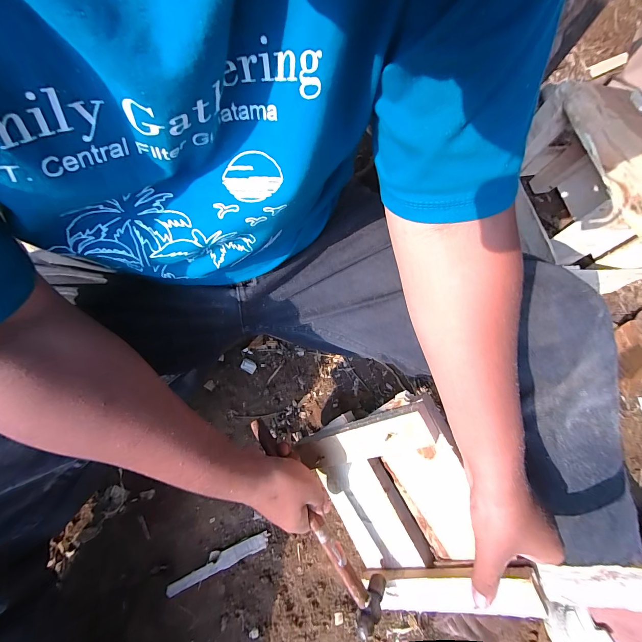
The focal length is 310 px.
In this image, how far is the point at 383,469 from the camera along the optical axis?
37.6 centimetres

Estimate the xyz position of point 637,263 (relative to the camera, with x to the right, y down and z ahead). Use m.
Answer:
(0.567, -0.104, 0.558)

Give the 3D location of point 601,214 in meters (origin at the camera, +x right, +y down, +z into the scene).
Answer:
(0.411, -0.156, 0.456)

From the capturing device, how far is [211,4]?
0.408 feet

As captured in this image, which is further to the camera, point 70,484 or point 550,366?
point 550,366

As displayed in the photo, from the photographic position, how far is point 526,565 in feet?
0.989

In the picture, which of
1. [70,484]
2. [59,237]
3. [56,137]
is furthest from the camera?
[70,484]

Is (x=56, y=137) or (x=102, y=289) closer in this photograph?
(x=56, y=137)

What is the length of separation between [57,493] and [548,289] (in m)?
0.487

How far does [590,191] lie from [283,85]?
74.1cm

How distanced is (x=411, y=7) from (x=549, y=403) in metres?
0.361

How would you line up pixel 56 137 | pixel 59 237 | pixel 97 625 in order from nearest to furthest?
pixel 56 137 → pixel 59 237 → pixel 97 625

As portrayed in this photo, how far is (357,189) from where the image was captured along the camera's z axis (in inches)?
14.70

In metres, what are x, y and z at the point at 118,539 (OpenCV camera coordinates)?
(-0.255, 0.274, 0.391)

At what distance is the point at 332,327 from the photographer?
1.230 ft

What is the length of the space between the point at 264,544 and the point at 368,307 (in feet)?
1.088

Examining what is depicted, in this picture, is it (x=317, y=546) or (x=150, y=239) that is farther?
(x=317, y=546)

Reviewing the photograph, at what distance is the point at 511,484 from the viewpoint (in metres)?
0.266

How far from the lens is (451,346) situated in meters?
0.253

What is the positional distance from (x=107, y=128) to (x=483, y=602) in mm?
483

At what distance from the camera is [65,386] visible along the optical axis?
20.5 cm

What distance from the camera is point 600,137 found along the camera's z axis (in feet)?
1.510

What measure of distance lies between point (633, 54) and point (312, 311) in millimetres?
1073
